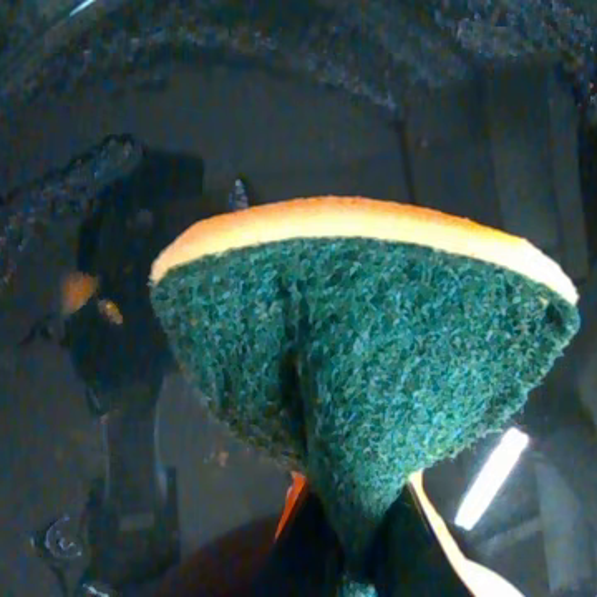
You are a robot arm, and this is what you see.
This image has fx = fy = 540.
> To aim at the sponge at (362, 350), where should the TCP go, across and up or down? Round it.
0 cm to the right and 3 cm up
